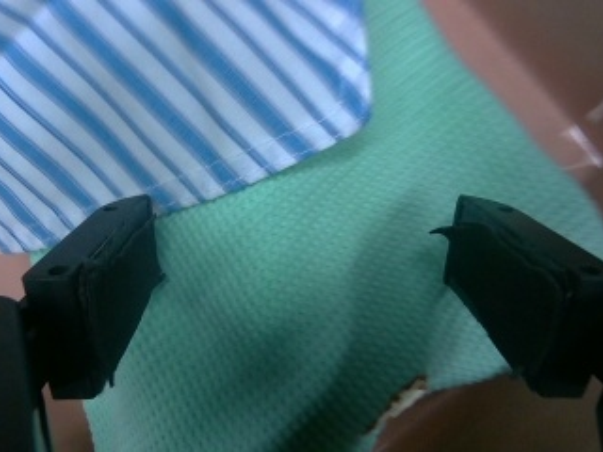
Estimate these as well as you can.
direct distance the blue-striped cloth near (136, 104)–the point at (228, 64) (cm): 2
distance camera to the blue-striped cloth near (136, 104) (cm): 9
distant one of the point at (415, 59), the point at (27, 70): point at (415, 59)
estimated depth of the green cloth near (326, 311) (cm): 9
